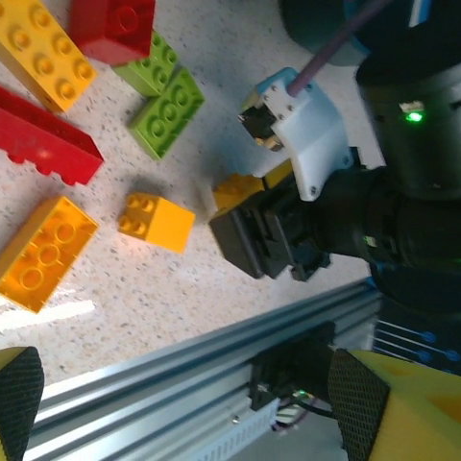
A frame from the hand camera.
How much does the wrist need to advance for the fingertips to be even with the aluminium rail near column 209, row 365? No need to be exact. 8 in
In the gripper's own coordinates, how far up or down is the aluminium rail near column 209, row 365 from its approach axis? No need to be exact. down: 9 in
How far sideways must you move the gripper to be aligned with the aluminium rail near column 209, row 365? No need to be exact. right: 1 in
